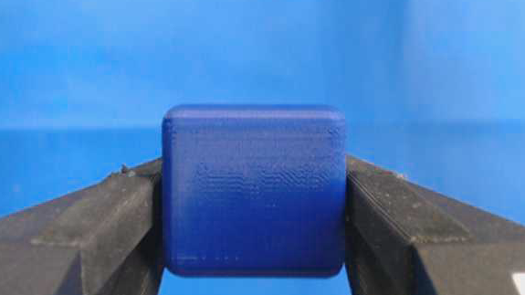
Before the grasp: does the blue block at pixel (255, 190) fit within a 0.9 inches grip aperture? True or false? false
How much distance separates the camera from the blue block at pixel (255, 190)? 135 millimetres
